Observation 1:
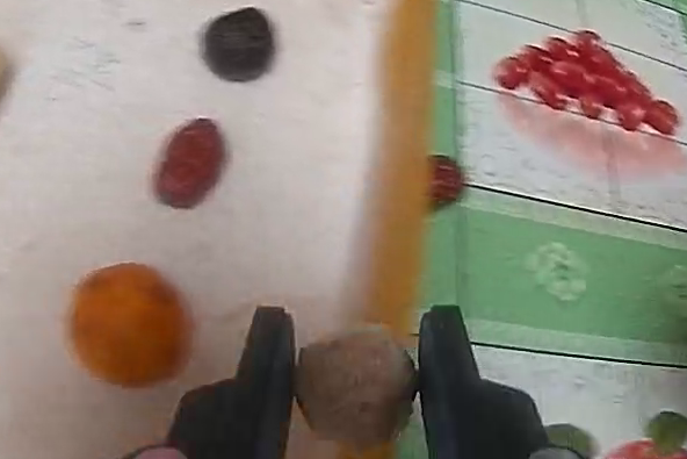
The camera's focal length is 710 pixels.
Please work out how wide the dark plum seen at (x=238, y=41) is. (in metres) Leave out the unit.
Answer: 0.027
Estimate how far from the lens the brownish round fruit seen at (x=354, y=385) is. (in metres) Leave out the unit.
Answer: 0.109
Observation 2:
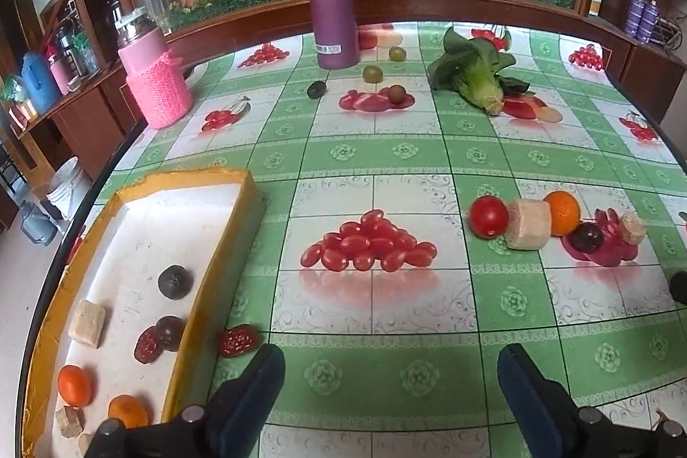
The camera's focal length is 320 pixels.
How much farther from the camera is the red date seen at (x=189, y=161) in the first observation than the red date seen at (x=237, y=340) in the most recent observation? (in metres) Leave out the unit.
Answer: 0.033
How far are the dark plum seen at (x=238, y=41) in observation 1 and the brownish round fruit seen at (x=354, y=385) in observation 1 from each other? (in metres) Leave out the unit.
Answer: 0.153
